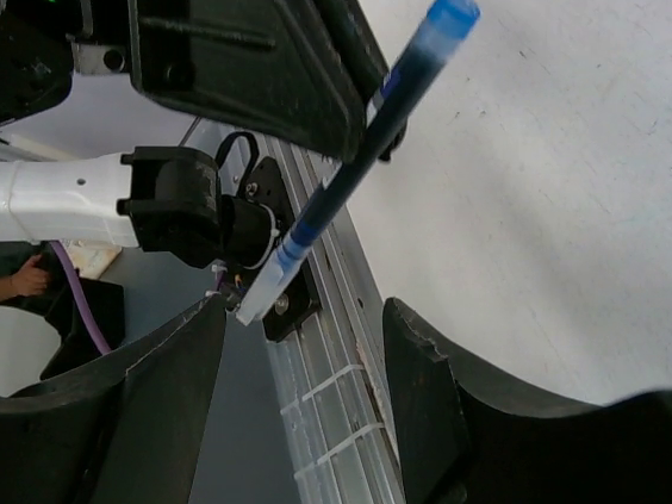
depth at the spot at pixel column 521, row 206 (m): 0.29
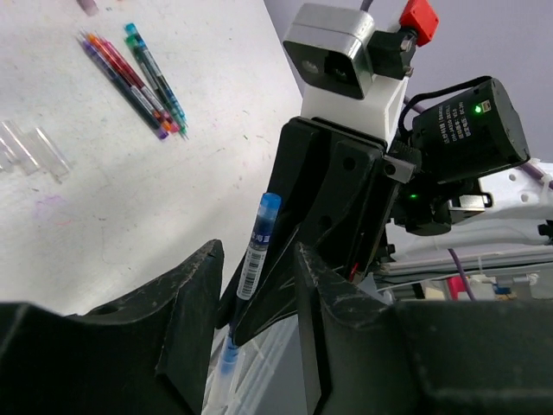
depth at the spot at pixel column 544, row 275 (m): 0.73
